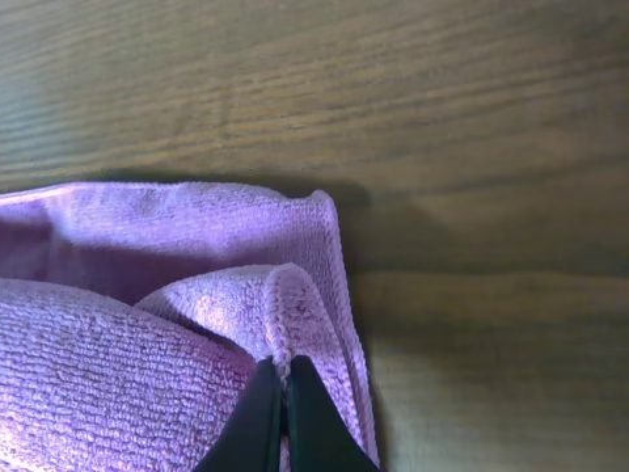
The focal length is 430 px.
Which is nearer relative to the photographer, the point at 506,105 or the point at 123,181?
the point at 506,105

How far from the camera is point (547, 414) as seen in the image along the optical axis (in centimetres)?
13.3

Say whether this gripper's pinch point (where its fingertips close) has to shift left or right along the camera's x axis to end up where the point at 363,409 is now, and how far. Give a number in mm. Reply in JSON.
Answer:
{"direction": "right", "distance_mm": 25}

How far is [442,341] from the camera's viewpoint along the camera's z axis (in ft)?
0.475

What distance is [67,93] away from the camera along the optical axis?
0.219 m

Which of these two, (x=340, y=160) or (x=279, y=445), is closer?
(x=279, y=445)

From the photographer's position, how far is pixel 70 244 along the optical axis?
0.196 metres

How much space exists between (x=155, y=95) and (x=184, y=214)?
0.068 metres

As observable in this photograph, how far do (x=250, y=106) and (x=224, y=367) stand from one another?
0.112 m

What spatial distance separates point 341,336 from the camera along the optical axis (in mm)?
146

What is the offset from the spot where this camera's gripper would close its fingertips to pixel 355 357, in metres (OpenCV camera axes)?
(0.022, 0.006, 0.050)

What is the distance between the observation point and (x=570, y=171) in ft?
0.482

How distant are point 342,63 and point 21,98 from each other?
188 millimetres

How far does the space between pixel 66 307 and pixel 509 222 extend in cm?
15.8

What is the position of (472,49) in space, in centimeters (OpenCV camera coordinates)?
(5.9, -7.1, 16.5)

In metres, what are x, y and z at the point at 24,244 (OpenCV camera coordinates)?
(-0.150, 0.004, 0.205)

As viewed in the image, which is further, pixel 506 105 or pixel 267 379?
pixel 506 105

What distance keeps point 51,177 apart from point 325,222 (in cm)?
15.2

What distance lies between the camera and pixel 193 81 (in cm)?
19.8

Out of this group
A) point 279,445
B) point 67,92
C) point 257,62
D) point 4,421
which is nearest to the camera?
point 279,445

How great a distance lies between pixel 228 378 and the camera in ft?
0.423

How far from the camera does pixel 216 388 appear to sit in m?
0.127

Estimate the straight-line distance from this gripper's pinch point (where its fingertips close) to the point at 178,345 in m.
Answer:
0.054

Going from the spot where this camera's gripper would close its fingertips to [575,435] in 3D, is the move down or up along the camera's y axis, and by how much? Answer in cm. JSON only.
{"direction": "down", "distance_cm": 2.4}

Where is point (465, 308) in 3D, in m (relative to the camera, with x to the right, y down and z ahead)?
(0.050, 0.024, 0.145)

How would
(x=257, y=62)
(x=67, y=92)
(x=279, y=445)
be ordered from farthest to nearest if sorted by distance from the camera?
(x=67, y=92) > (x=257, y=62) > (x=279, y=445)

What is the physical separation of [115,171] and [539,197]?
0.179 m
